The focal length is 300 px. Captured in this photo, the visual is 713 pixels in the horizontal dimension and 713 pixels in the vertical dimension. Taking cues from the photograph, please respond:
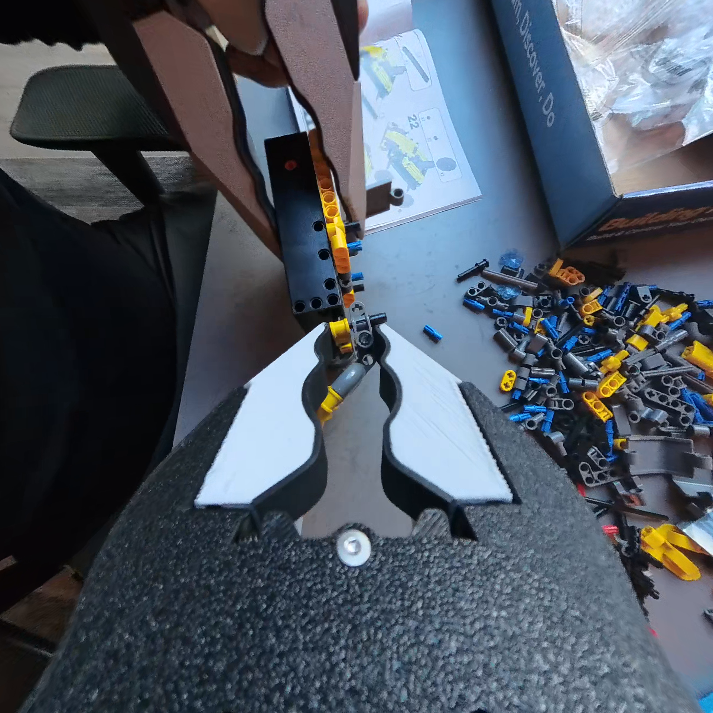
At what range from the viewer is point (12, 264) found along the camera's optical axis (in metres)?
0.210

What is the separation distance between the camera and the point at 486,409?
8.7 centimetres

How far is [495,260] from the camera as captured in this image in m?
0.236

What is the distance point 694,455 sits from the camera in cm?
18.4

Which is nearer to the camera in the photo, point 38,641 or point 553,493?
point 553,493

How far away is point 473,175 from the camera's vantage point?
0.248 meters

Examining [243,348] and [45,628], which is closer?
[243,348]

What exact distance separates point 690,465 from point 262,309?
1.025 ft

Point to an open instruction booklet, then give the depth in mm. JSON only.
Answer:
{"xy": [420, 127], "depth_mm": 259}

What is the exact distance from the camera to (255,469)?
69 millimetres

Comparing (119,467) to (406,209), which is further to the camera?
(119,467)

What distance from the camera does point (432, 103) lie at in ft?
0.857

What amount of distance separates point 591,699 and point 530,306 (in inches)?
8.75

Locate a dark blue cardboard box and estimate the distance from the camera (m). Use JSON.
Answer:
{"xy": [540, 127], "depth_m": 0.226}

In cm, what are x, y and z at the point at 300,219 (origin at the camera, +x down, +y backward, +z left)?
(-6.9, -15.0, 2.8)

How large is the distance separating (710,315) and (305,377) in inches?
11.19

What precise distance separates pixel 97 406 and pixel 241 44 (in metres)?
0.283

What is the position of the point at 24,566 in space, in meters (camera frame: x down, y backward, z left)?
(0.244, -0.348, 0.386)

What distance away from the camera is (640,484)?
194 millimetres
